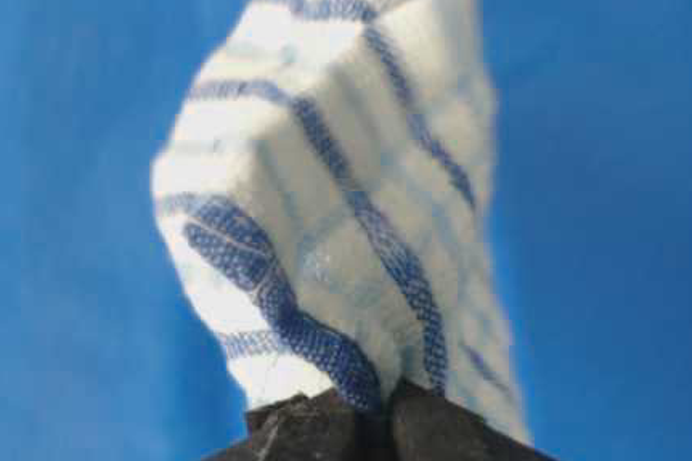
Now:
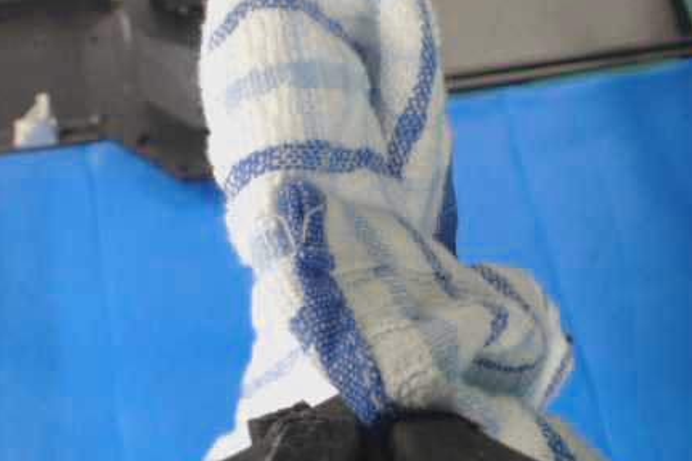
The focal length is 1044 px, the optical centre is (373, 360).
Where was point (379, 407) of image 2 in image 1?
moved
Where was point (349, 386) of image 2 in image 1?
moved
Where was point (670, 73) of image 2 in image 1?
out of view
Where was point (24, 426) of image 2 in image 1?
[93, 25]
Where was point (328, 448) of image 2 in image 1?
on the gripper
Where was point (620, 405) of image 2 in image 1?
out of view
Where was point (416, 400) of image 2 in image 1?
moved
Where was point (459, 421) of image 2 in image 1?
on the gripper
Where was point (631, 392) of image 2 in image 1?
out of view
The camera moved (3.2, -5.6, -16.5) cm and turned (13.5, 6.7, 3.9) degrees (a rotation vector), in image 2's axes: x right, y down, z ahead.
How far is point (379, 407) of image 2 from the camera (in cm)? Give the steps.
In image 1: it moved, so can't triangulate
Depth: about 12.7 cm
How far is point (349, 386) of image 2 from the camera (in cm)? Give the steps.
In image 1: it moved, so can't triangulate
Depth: about 12.8 cm
